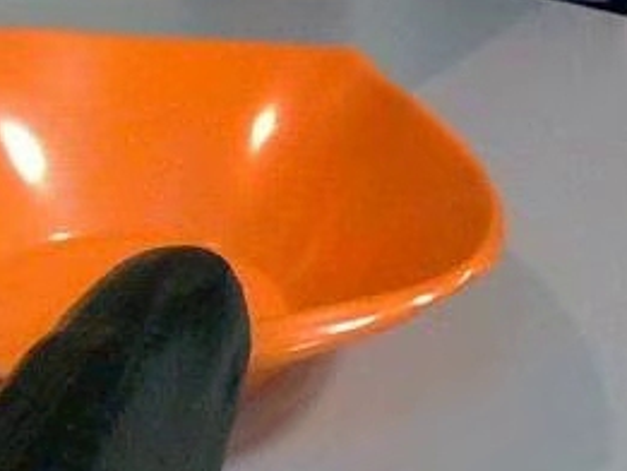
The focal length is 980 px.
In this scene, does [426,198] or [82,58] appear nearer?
[426,198]

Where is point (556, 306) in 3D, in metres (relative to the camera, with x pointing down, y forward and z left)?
(0.023, 0.304, -0.078)

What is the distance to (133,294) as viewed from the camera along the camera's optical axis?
86 mm

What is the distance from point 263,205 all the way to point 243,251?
0.015m

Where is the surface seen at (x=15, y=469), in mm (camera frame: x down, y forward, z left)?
(15, 67, 18)

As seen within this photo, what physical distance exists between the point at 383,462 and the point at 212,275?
0.153 meters

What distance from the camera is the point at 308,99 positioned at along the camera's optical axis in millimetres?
309

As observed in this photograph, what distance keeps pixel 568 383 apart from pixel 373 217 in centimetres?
7.2

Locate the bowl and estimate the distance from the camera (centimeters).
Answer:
(82, 198), 30.3 centimeters

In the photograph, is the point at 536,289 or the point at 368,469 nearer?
the point at 368,469

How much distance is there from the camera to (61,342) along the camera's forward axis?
0.259 ft

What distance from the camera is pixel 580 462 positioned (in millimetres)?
239

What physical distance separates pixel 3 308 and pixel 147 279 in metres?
0.193

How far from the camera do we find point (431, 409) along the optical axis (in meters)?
0.255

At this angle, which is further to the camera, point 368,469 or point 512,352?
point 512,352

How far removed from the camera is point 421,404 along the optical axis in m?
0.256

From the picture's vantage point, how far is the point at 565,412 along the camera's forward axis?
257 millimetres

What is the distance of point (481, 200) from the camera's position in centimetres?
23.9
